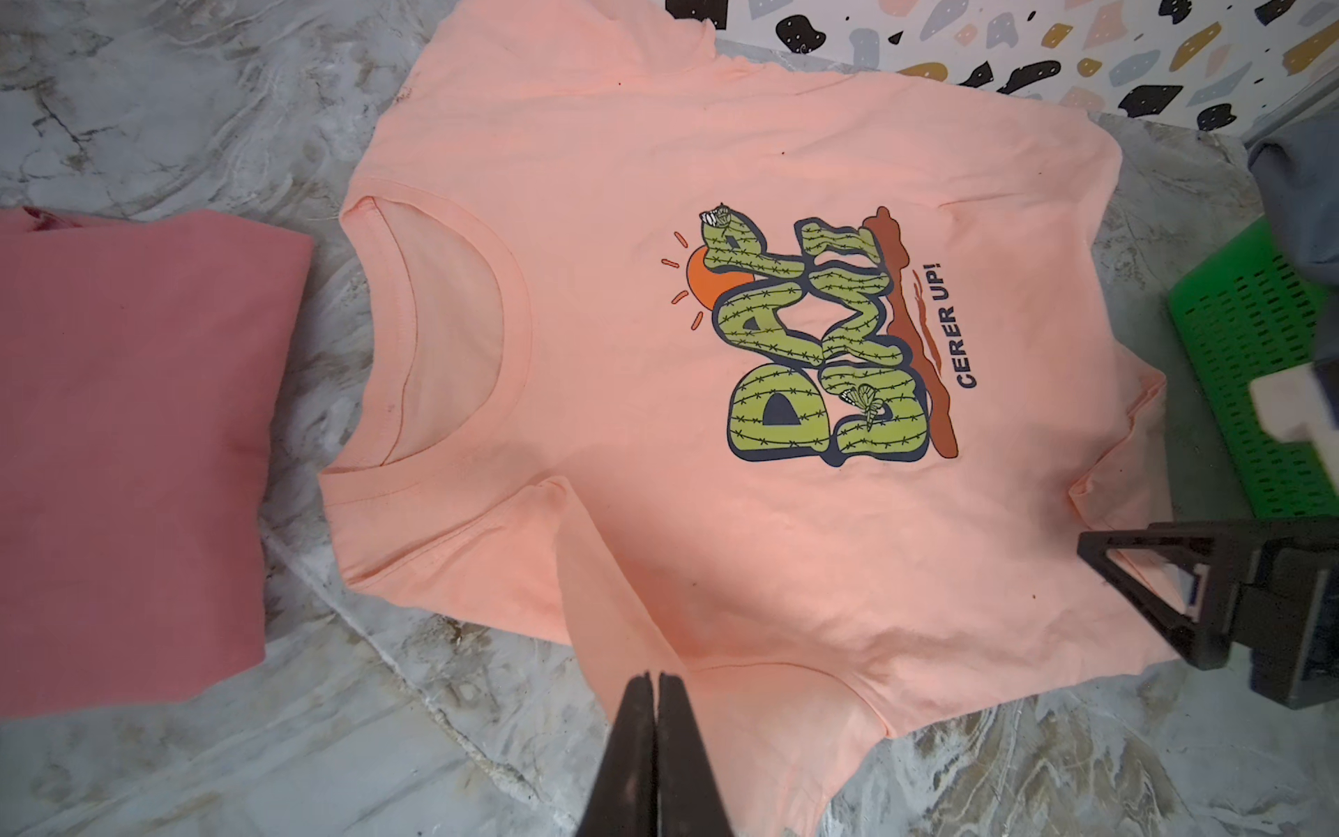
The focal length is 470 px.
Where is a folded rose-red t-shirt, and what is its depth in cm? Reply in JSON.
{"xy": [131, 448], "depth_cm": 21.0}
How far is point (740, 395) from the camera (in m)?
0.320
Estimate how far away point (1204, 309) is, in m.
0.385
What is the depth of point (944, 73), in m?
0.475
